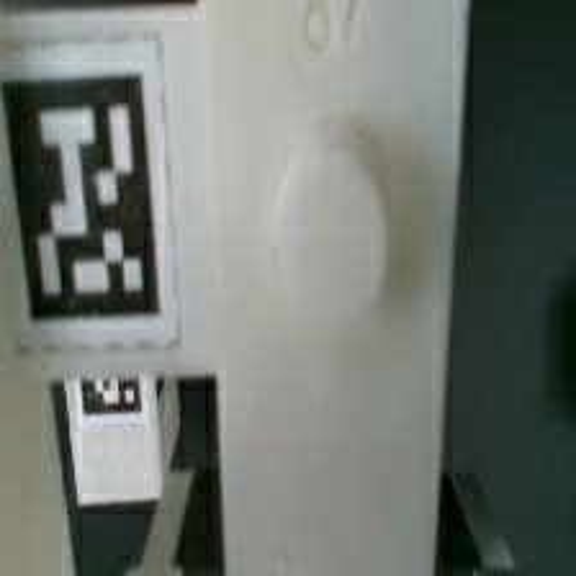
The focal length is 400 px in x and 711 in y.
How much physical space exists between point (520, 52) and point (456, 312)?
0.059m

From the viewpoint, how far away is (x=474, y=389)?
0.171 meters

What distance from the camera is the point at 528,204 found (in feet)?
0.516

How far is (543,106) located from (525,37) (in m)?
0.016

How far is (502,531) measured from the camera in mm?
182

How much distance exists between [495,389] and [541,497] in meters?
0.038

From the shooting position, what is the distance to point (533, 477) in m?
0.177

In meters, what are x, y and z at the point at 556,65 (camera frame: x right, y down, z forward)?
(0.097, -0.045, 0.148)

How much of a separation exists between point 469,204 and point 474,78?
0.026 m

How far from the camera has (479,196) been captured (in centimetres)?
15.8

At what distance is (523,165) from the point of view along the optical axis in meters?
0.155

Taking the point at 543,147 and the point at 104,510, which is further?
the point at 104,510

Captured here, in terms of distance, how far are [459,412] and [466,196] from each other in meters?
0.052

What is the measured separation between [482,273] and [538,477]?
0.060 meters

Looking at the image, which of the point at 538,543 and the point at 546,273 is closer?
the point at 546,273

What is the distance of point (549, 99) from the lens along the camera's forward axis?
0.494 ft

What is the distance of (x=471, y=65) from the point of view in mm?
150

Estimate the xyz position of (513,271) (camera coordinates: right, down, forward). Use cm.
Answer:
(8.8, -0.3, 16.2)

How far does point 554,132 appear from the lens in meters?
0.152

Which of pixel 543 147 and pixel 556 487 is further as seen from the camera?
pixel 556 487

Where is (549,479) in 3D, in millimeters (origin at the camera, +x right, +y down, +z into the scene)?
(112, 48, 177)
